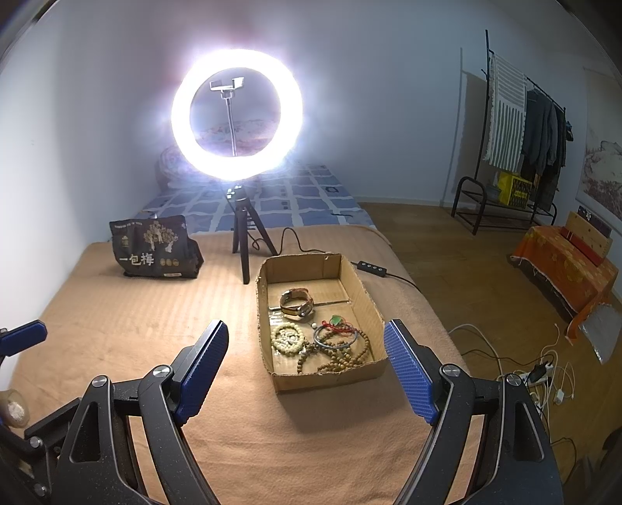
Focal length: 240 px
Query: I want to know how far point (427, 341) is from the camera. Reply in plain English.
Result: The depth at point (427, 341) is 0.37m.
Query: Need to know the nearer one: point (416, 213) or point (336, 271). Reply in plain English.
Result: Of point (416, 213) and point (336, 271), the one in front from the camera's view is point (336, 271).
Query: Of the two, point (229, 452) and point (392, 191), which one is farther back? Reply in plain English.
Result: Comparing point (392, 191) and point (229, 452), the more distant object is point (392, 191).
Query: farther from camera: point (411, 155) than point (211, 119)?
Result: yes
